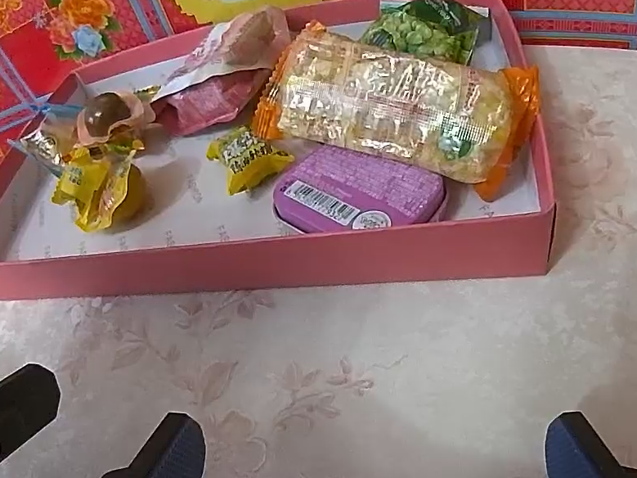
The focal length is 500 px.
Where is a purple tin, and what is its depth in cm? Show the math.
Position in the image: (361, 196)
Edges: (273, 189), (445, 189)
Size in the image = 445 - 273 = 172 px
Physical size ≈ 6.5 cm
Depth = focal length × physical size / size in the image = 500 × 6.5 / 172 = 18.9 cm
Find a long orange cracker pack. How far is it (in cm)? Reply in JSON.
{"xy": [393, 105], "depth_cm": 18.0}
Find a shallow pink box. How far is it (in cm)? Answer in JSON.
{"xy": [245, 265], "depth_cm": 17.1}
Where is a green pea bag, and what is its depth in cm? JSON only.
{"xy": [424, 30], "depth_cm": 21.5}
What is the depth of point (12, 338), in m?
0.196
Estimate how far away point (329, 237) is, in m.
0.156
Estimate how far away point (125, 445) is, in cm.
15.9
